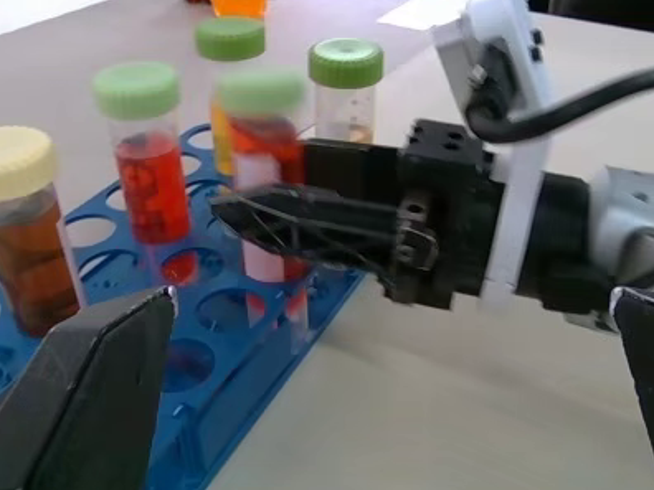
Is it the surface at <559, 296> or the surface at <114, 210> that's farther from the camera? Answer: The surface at <114, 210>
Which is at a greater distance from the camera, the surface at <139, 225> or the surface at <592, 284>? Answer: The surface at <139, 225>
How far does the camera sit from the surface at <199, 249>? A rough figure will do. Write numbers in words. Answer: Two hundred ninety-eight millimetres
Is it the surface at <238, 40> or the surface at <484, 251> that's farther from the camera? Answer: The surface at <238, 40>
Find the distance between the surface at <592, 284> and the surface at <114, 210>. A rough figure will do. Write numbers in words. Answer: Two hundred twenty-two millimetres
